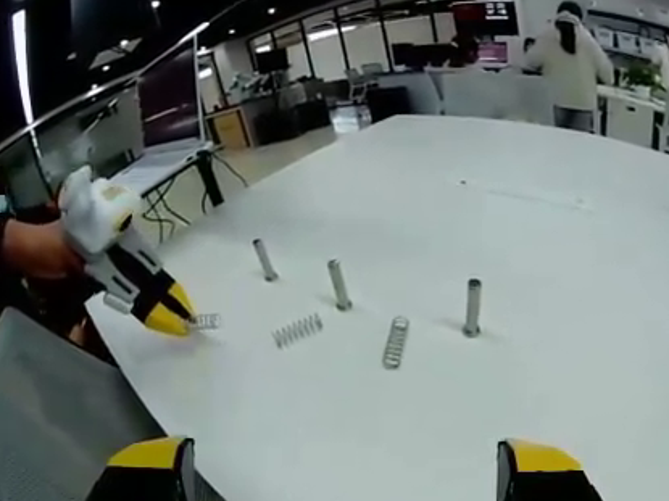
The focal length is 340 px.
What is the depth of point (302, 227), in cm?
54.0
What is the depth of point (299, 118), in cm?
476.5
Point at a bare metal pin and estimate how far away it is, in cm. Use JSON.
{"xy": [334, 264], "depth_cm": 33.1}
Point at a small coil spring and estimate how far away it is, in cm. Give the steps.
Position in the image: (310, 326)
Endpoints: (274, 341), (321, 320)
Size in the image = √((321 - 274)² + (341 - 320)²) = 51 px
True size ≈ 5.4 cm
Distance from the camera = focal length × true size / size in the image = 340 × 5.4 / 51 = 36.0 cm
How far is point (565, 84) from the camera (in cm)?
164.2
